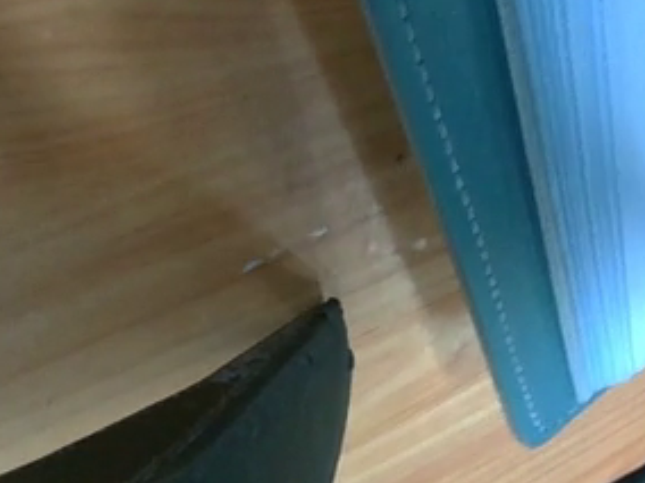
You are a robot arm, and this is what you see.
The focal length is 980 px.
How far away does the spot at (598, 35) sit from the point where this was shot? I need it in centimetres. 10.7 centimetres
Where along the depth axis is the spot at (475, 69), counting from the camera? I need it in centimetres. 10.4 centimetres
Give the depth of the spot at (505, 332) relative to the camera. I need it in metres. 0.138 metres
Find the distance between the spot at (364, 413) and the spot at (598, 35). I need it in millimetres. 89 millimetres
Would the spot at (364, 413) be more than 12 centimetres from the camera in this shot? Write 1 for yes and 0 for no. 1
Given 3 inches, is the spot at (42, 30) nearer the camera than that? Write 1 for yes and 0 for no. 0
